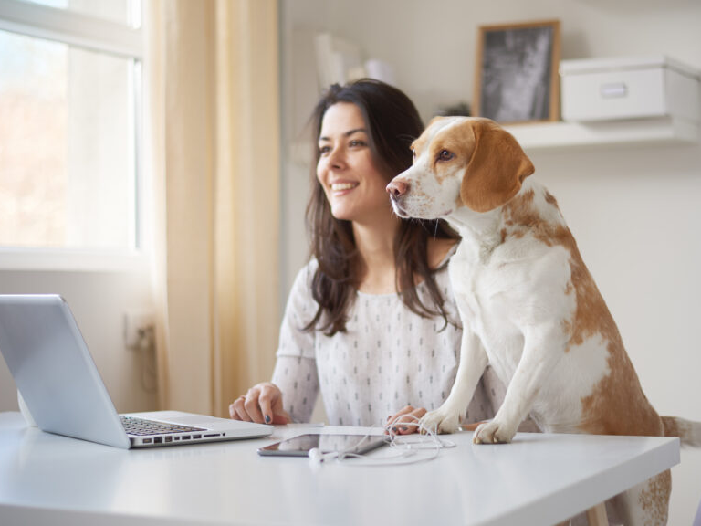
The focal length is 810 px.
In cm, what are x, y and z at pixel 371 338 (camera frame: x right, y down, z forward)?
(4, 15, 161)

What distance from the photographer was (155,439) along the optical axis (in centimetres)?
103

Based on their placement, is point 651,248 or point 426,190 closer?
point 426,190

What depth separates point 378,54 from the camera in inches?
106

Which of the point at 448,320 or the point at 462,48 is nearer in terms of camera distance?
the point at 448,320

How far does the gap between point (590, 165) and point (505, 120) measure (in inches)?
11.3

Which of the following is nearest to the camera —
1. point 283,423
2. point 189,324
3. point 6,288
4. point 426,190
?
point 426,190

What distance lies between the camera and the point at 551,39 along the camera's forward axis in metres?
2.29

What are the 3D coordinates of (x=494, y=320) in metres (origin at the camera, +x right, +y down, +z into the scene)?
(0.18, 0.07, 1.01)

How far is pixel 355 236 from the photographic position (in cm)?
170

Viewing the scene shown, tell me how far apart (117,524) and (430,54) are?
2149 mm

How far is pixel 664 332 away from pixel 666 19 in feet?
2.86

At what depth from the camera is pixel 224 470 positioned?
858 millimetres

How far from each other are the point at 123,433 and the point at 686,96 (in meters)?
1.72

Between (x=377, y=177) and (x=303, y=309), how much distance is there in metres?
0.32

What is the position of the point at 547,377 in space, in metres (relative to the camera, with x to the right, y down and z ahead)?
(0.23, 0.14, 0.96)

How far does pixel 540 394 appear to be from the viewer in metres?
1.00

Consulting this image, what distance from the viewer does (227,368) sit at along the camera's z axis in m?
2.30

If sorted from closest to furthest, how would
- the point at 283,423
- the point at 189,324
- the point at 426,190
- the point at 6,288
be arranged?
the point at 426,190, the point at 283,423, the point at 6,288, the point at 189,324

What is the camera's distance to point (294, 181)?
8.63 feet

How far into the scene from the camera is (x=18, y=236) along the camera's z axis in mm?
1936

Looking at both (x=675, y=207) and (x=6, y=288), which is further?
(x=675, y=207)

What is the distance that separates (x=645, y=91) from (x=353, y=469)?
60.5 inches
